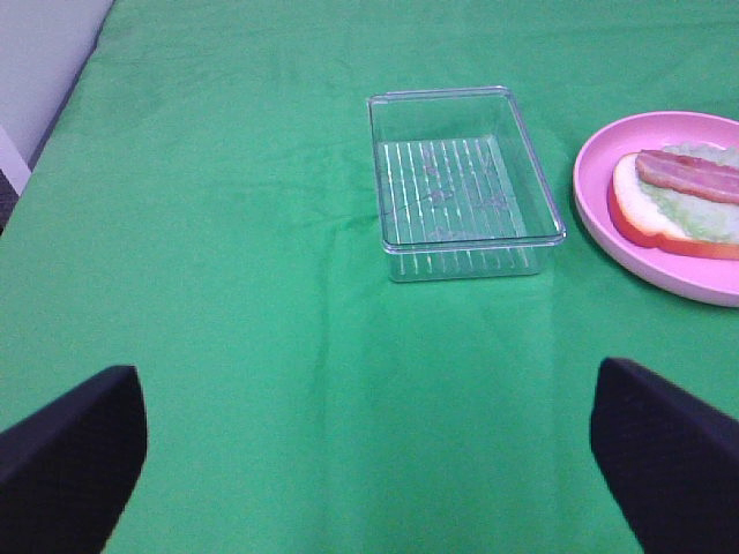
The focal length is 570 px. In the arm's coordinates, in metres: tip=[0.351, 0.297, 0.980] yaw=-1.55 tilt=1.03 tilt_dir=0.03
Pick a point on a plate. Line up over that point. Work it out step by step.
Plate: at (701, 279)
Where the gripper would land: below the picture
Offset right in the picture ≈ 0.256 m
Offset up in the picture ≈ 0.205 m
Picture right, in the arm's axes = (cos(yaw), sin(yaw)) = (cos(-1.55), sin(-1.55)) = (0.021, -1.000)
Picture up, in the arm's axes = (-sin(yaw), cos(yaw)) = (1.000, 0.021)
Move = offset right × picture right + offset up × picture up = 0.256 × (0.021, -1.000) + 0.205 × (1.000, 0.021) = (0.210, -0.252) m
Goal = tip + move = (0.351, 0.297) + (0.210, -0.252) = (0.561, 0.045) m
Distance to move = √(0.210² + (-0.252)²) = 0.328 m
Lined up before the move (within 0.02 m)? 0.328 ≥ 0.02, so no
